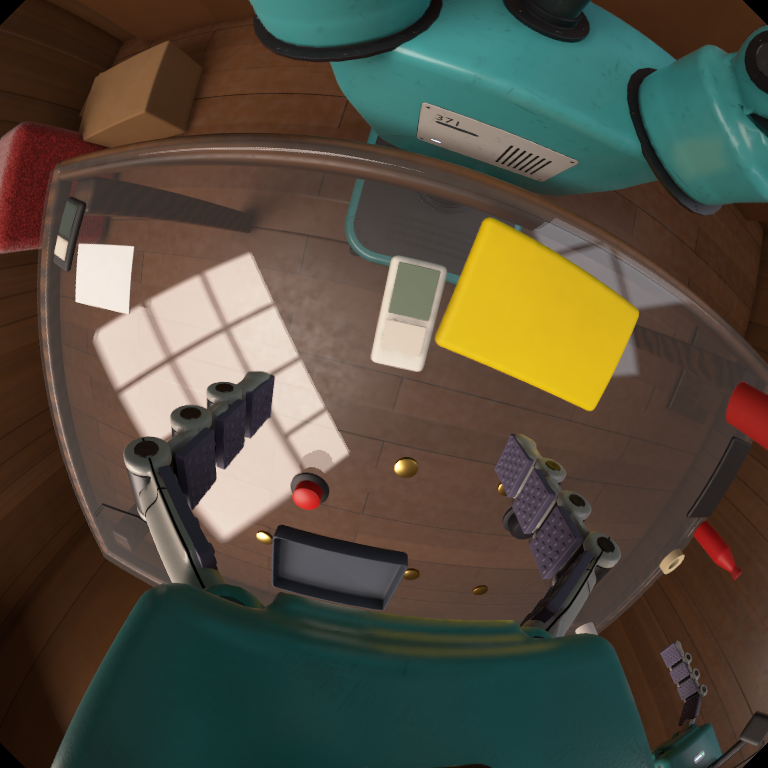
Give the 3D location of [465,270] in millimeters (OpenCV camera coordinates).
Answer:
(77, -107, 280)

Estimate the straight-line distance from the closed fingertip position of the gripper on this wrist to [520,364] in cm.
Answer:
21.2

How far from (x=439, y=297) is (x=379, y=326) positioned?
2.54 inches

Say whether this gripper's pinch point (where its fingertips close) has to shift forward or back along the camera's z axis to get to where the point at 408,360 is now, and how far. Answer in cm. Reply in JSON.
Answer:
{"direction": "forward", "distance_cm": 16.6}

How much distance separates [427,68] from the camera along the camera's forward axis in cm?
16.6

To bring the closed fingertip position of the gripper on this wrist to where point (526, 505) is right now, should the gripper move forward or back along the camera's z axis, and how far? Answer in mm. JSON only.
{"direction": "back", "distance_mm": 34}

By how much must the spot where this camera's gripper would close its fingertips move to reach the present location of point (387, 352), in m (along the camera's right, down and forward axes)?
(0.000, -0.051, 0.164)

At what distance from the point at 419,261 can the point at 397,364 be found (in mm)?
104

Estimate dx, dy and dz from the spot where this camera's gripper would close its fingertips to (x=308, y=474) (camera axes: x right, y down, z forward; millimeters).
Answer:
(-98, 94, 231)

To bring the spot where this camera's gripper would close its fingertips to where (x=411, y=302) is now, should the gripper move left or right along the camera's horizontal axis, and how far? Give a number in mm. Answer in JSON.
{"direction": "right", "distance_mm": 22}

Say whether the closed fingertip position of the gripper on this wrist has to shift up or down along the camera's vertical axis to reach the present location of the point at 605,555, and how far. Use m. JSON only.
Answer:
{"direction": "down", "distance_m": 0.034}

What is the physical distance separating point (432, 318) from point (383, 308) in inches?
1.90

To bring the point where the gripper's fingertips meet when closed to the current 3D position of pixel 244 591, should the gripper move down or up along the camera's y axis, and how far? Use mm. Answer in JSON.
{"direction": "down", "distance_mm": 19}

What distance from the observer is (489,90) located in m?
0.170

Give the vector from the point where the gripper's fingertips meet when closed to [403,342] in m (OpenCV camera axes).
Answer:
(0.015, -0.060, 0.156)

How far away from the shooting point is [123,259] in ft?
0.948

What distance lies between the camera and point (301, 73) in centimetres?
74.9

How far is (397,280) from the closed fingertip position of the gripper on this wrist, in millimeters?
179

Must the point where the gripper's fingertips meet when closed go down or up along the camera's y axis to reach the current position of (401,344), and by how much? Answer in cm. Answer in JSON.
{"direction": "up", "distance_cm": 5.8}

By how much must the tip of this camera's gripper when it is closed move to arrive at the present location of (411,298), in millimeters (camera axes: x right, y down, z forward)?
(22, -100, 141)
